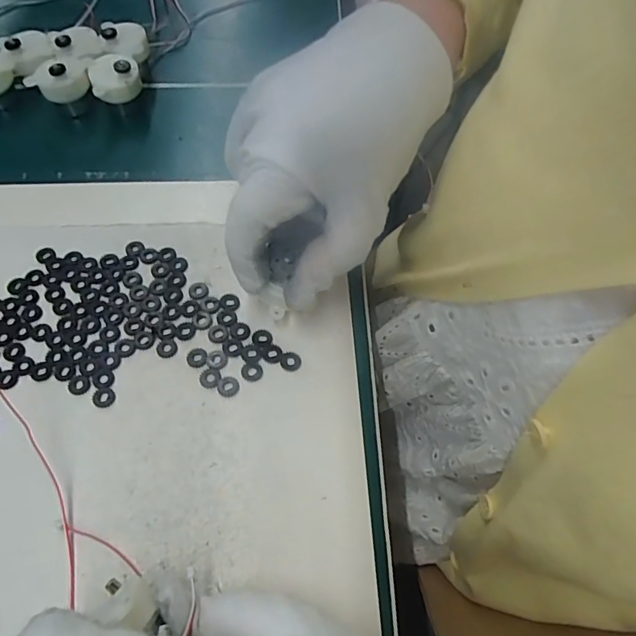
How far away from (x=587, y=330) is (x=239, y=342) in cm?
15.5

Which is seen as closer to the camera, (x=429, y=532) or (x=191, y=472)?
(x=191, y=472)

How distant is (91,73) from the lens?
0.321 meters

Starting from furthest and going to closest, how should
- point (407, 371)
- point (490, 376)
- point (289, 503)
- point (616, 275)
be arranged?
1. point (407, 371)
2. point (490, 376)
3. point (289, 503)
4. point (616, 275)

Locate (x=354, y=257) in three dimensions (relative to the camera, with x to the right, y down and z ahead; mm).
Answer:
(17, -28, 235)

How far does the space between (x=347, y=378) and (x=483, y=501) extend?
0.321ft

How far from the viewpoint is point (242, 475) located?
212 mm

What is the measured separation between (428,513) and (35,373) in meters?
0.246

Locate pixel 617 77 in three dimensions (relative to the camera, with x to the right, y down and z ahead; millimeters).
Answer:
(96, -77, 171)

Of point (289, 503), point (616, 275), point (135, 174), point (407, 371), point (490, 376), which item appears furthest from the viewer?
point (135, 174)

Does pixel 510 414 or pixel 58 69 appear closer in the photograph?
pixel 510 414

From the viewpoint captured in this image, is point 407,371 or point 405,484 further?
point 405,484

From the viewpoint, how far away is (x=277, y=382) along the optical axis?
0.240 metres

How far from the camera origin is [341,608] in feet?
0.599

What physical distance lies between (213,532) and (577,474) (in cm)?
15.1

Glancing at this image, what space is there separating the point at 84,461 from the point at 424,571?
240 mm

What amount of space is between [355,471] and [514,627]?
173 millimetres

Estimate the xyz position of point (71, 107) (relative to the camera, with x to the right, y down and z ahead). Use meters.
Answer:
(-0.168, -0.141, 0.333)

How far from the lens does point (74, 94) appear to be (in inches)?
12.78

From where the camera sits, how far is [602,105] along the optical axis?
17.3cm

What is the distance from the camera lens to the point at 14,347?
242mm

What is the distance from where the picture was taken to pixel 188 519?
20.2 centimetres

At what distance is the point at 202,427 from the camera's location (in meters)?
0.225
